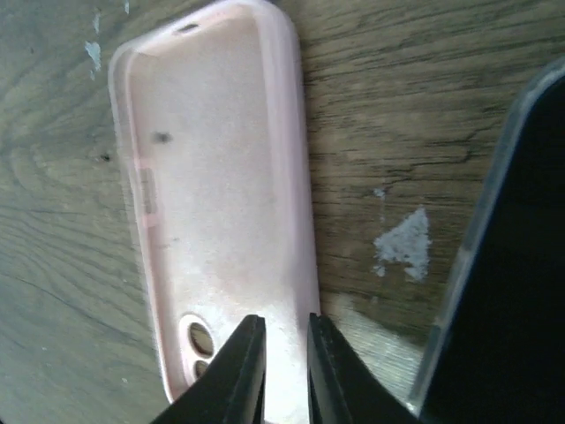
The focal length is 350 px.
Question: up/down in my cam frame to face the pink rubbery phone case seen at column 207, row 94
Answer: up

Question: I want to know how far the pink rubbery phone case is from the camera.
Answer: ~120 mm

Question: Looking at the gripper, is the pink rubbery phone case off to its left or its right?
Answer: left

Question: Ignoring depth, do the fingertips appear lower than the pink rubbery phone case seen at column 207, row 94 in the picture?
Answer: yes

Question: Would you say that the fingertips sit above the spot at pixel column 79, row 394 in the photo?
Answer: yes

